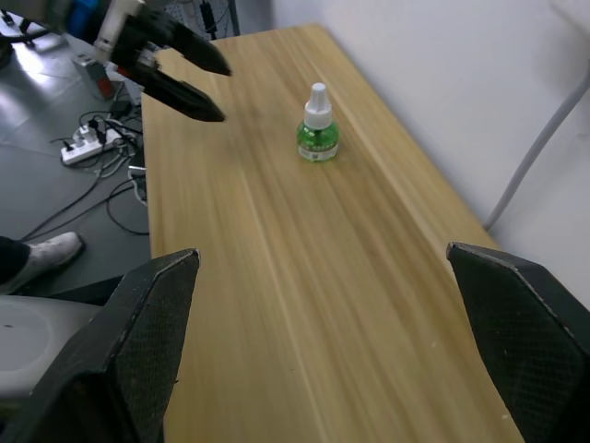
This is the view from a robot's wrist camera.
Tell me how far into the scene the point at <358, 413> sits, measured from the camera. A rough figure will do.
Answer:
9 in
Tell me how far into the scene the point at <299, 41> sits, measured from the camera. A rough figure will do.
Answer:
22 in
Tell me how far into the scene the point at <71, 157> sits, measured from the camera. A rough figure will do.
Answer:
53 in
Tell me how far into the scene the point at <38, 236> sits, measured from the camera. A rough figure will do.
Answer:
46 in
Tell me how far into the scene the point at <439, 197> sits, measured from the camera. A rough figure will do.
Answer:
14 in
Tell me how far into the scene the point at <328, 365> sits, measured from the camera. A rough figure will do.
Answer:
10 in
